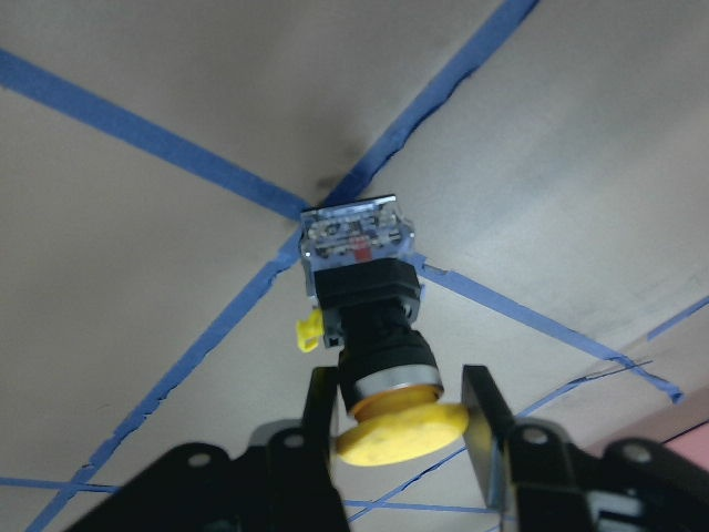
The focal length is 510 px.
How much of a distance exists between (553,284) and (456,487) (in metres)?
0.234

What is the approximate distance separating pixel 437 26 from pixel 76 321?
0.531ft

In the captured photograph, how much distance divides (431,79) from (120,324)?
0.144 m

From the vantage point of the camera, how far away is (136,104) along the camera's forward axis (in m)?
0.141

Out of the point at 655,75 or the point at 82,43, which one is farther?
the point at 655,75

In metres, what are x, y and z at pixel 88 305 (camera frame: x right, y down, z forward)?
(-0.099, 0.015, 0.186)

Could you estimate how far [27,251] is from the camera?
0.165 metres

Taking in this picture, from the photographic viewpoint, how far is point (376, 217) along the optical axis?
0.546ft

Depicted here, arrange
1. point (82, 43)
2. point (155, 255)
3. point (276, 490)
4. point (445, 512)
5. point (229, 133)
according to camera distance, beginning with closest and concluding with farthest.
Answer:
point (276, 490)
point (82, 43)
point (229, 133)
point (155, 255)
point (445, 512)

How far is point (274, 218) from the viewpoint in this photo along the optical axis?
0.587 feet

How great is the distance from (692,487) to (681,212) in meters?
0.164

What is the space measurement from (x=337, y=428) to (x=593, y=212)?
0.141 metres

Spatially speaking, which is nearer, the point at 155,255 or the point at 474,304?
the point at 155,255

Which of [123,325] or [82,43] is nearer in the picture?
[82,43]

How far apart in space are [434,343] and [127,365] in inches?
5.46

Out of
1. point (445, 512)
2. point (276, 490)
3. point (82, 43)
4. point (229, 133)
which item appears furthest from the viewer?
point (445, 512)

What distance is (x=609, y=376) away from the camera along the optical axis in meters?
0.314

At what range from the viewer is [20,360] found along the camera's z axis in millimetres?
198

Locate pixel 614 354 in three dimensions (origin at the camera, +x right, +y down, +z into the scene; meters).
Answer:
(0.147, 0.051, 0.296)

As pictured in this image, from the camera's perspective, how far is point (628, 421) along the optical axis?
37.1cm

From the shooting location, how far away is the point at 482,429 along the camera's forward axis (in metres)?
0.122

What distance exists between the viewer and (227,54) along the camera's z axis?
5.40 inches

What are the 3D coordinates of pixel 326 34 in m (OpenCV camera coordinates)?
(-0.009, -0.063, 0.140)
